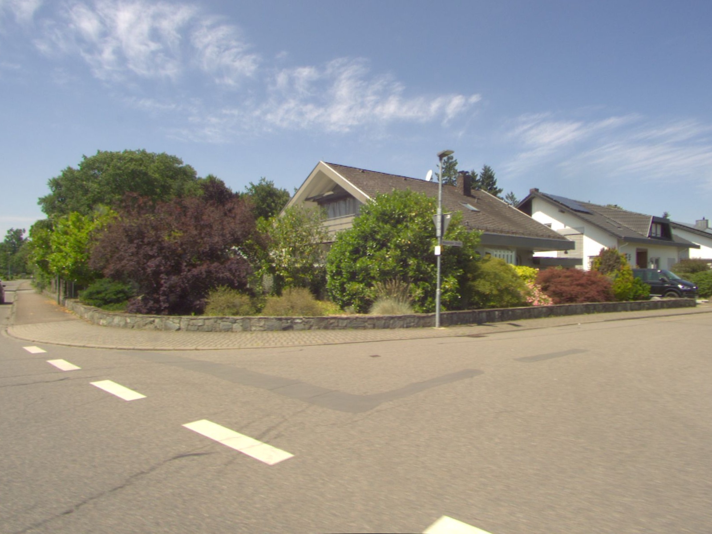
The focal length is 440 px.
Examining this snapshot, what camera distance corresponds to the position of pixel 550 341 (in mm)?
10324

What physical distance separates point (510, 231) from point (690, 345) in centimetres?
1437

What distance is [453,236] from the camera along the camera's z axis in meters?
15.3

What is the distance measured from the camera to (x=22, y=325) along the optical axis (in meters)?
14.9

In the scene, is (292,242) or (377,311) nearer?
(377,311)

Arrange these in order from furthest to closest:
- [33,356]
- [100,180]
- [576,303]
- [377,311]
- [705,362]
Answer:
[100,180], [576,303], [377,311], [33,356], [705,362]

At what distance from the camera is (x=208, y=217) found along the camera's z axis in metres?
18.3

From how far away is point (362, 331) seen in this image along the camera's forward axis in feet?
40.2

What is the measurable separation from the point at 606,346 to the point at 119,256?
14.4 metres

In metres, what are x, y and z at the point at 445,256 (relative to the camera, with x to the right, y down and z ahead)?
(3.31, -0.36, 16.04)

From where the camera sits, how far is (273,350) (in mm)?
9714

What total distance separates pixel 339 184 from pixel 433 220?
807cm

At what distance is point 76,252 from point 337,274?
38.6 feet

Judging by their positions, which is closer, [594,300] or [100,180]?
[594,300]

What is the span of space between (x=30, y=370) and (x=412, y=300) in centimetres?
1093

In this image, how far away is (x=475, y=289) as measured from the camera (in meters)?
15.4

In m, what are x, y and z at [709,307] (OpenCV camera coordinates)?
(18.28, 2.01, 21.88)

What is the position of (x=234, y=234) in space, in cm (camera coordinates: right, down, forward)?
(-431, -111, 1574)

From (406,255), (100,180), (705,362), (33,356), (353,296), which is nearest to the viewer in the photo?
(705,362)

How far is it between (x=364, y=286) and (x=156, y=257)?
23.5 feet

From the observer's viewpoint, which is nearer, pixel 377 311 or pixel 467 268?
pixel 377 311

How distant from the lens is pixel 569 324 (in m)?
14.3

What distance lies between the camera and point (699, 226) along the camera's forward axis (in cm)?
5339
